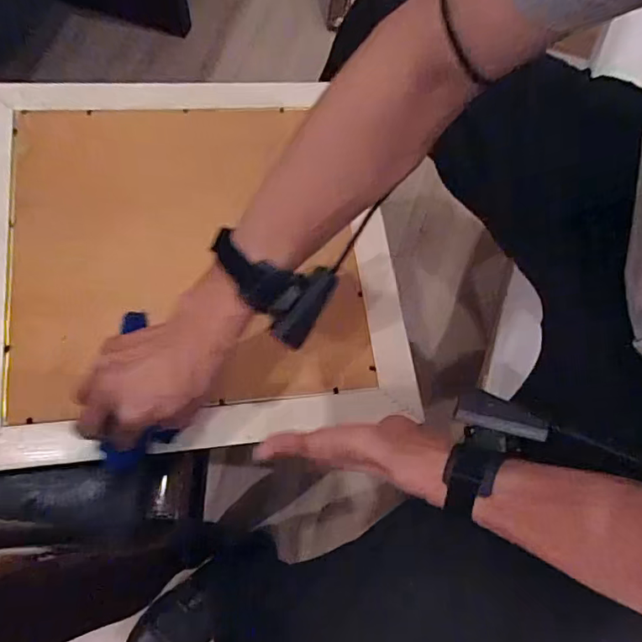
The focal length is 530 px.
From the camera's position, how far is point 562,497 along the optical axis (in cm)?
35.1

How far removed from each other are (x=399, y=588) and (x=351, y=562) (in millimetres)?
44

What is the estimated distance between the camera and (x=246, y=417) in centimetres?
49.3

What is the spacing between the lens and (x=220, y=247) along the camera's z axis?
1.301 feet

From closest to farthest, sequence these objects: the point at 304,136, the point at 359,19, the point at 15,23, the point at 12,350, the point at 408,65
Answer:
the point at 408,65 < the point at 304,136 < the point at 12,350 < the point at 359,19 < the point at 15,23

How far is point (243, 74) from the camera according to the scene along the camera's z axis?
5.649 ft

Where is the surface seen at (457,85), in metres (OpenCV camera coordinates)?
(0.081, -0.141, 0.337)

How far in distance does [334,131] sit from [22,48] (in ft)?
4.202

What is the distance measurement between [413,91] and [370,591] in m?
0.369

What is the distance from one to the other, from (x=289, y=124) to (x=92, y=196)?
0.239m

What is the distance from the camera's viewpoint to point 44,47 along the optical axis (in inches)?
52.60

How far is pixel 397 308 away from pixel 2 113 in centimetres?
48.1

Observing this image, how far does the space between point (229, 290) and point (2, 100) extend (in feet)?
1.339

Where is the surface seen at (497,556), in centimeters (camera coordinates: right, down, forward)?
(14.1, 19.2, 41.9)

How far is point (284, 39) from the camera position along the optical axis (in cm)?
170.2

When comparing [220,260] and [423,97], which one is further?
[220,260]

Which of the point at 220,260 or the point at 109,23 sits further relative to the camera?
the point at 109,23

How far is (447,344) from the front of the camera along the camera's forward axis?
1064mm

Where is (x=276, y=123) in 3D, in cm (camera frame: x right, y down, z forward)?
(-5.4, -22.8, 63.5)

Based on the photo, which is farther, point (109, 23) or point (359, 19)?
point (109, 23)

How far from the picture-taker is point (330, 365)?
1.724 ft

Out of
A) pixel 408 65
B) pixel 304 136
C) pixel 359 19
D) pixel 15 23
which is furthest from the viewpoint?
pixel 15 23

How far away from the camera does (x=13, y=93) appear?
58.6cm
